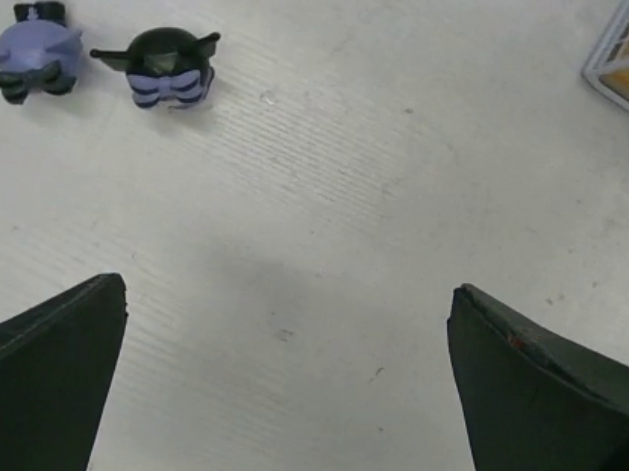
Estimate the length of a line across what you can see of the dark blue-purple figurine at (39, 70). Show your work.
Actual size ~ 3.6 cm
Endpoints: (6, 31), (60, 94)
Size in pixels = sqrt((60 - 6)**2 + (94 - 31)**2) = 83 px
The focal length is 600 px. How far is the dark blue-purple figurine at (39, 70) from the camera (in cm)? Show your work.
Distance = focal length * actual size / size in pixels = 600 * 3.6 / 83 = 26.0 cm
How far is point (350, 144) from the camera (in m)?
0.303
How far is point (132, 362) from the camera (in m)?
0.296
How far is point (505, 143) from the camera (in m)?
0.310
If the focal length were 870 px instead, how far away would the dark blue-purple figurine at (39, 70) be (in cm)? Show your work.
Distance = focal length * actual size / size in pixels = 870 * 3.6 / 83 = 37.7 cm
